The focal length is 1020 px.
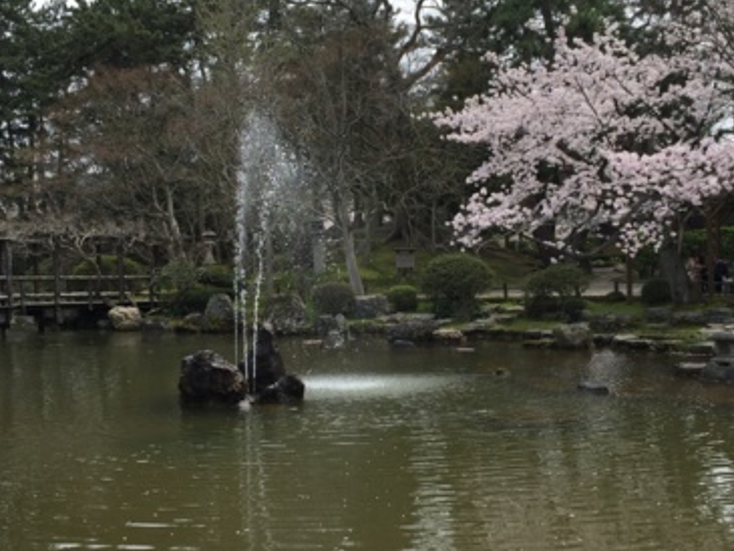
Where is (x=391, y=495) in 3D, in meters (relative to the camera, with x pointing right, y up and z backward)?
(0.22, -1.99, -9.18)

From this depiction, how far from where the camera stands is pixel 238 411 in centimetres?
1434

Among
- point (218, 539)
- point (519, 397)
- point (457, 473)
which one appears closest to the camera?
point (218, 539)

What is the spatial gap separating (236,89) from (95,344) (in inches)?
387

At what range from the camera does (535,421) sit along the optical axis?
42.7 ft

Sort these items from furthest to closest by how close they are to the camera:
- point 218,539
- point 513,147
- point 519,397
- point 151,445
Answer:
point 513,147, point 519,397, point 151,445, point 218,539

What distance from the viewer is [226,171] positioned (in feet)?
104

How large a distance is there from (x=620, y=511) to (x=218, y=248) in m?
34.2

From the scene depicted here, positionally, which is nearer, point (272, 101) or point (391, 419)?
point (391, 419)

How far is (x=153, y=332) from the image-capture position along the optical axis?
99.6ft

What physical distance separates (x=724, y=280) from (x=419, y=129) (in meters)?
12.1

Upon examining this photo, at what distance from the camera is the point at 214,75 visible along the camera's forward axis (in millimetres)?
35672

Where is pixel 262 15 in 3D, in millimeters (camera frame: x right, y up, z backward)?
(-4302, 10723, -42379)

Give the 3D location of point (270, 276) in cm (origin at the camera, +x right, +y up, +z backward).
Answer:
(-298, -4, -3159)

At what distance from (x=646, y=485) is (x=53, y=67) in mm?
39402

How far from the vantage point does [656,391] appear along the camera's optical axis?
15449 millimetres

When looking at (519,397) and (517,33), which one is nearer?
(519,397)

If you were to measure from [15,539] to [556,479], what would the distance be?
489 cm

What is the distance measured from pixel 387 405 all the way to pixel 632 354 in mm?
7993

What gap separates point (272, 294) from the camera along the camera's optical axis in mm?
30585

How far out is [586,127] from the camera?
20.2 metres

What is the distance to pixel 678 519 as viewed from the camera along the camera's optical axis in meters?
8.16

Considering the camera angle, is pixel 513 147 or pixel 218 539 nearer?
pixel 218 539
